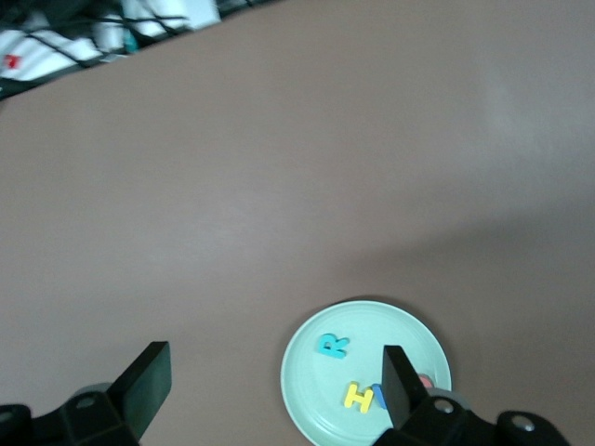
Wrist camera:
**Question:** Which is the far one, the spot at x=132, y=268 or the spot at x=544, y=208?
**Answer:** spot at x=132, y=268

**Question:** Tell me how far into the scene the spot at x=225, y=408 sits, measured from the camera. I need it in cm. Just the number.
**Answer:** 47.6

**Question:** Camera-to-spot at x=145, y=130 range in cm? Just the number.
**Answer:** 47.5

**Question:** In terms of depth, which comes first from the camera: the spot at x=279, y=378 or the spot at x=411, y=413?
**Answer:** spot at x=411, y=413

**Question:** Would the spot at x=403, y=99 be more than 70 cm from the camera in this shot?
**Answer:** nope

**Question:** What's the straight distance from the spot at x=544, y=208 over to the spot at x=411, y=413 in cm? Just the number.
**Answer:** 40.4

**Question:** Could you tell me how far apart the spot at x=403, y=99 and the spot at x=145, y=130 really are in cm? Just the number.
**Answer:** 33.4

